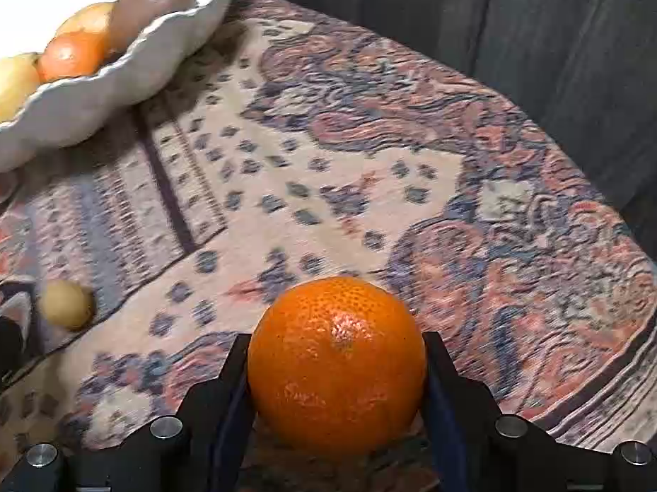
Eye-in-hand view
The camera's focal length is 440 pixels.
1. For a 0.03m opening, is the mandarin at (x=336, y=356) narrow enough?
Nope
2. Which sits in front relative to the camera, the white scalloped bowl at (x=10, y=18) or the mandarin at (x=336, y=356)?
The nearer one is the mandarin.
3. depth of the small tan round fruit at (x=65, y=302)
Looks like 15.4cm.
